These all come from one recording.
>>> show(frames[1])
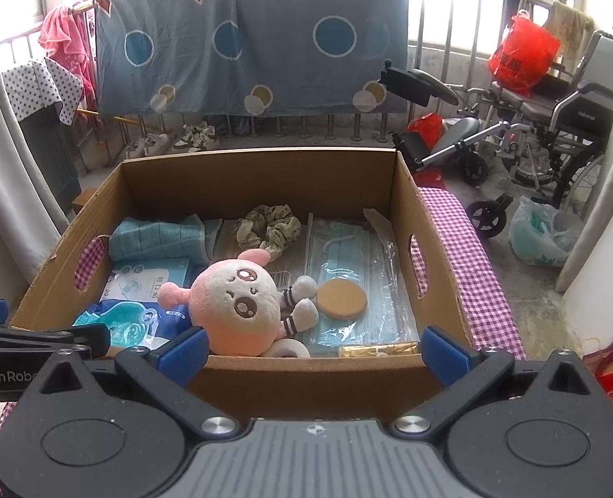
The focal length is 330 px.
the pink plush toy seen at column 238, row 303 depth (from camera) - 277 mm
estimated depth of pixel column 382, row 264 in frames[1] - 380 mm
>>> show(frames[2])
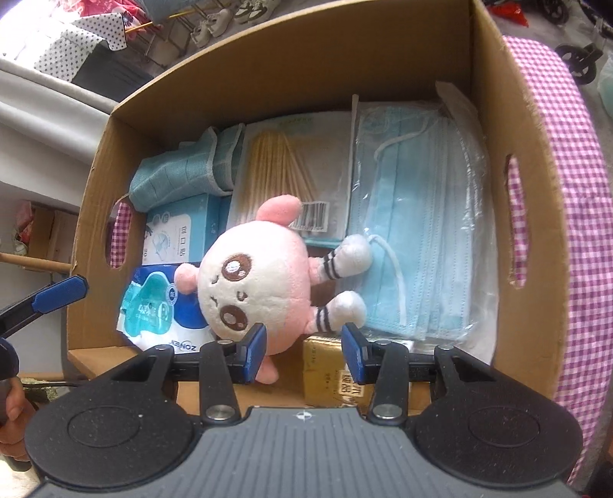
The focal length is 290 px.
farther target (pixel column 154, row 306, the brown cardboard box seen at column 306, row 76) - pixel column 154, row 306
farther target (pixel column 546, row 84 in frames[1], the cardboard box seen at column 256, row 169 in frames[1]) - pixel column 546, row 84 in frames[1]
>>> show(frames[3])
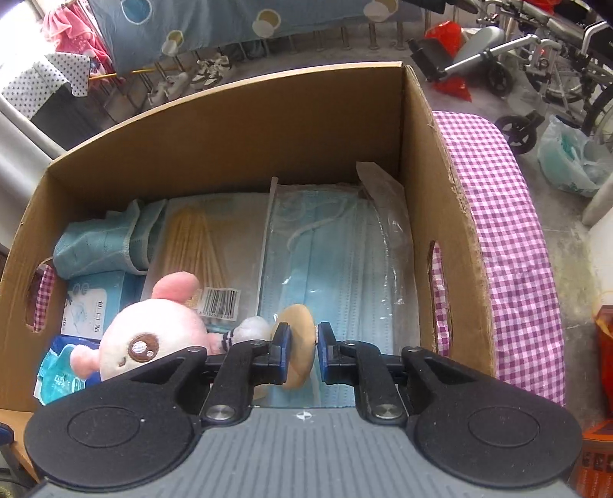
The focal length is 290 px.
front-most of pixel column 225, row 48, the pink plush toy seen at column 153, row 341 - the pink plush toy seen at column 153, row 341
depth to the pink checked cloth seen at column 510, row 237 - 201 mm
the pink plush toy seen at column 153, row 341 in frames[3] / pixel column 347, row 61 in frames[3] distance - 1443 mm
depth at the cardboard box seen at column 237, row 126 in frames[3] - 187 mm
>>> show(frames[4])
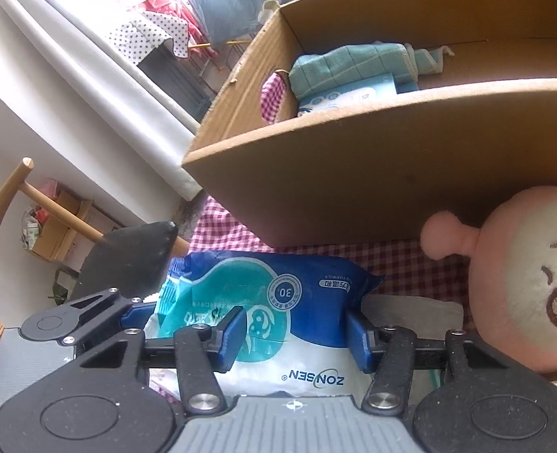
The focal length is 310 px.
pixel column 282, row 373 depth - 128 mm
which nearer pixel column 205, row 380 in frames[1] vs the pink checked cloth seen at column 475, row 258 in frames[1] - pixel column 205, row 380 in frames[1]
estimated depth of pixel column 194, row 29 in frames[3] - 1062 mm
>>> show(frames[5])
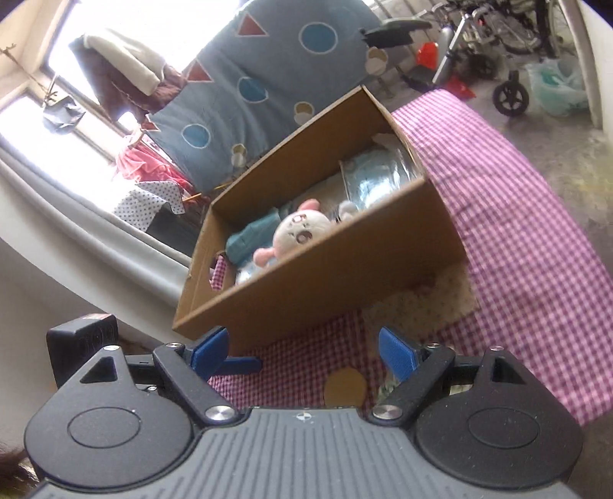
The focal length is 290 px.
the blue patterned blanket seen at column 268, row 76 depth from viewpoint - 1446 mm
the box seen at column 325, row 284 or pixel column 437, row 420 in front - pixel column 437, row 420
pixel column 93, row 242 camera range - 1000 mm
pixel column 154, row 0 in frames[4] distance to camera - 1436 mm
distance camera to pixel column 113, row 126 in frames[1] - 1722 mm
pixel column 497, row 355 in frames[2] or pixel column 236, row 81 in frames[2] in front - pixel column 497, row 355 in frames[2]
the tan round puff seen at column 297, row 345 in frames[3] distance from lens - 132 mm
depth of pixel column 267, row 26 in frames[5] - 1193 mm
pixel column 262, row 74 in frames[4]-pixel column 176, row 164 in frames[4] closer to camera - pixel column 262, row 74 in frames[4]
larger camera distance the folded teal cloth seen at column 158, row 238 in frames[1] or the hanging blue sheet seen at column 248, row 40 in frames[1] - the hanging blue sheet
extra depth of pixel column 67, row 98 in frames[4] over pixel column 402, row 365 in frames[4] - 752 mm
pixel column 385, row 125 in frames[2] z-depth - 202 mm
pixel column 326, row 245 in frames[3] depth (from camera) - 206 mm
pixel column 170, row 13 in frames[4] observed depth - 1551 mm
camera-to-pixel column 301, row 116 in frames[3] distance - 179 mm
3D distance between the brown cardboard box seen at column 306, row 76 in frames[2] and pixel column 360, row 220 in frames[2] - 127 mm
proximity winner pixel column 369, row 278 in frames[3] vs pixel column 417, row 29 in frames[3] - pixel column 369, row 278 in frames[3]
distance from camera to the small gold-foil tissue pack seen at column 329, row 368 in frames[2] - 186 mm
